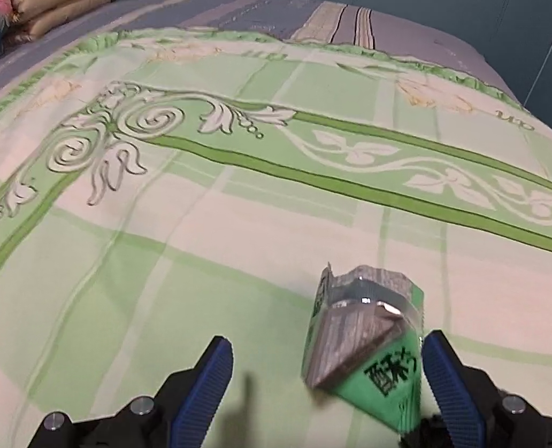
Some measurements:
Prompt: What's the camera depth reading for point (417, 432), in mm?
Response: 115 mm

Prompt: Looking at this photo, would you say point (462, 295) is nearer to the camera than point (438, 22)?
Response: Yes

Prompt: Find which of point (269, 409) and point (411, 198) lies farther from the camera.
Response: Point (411, 198)

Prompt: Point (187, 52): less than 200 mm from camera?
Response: No

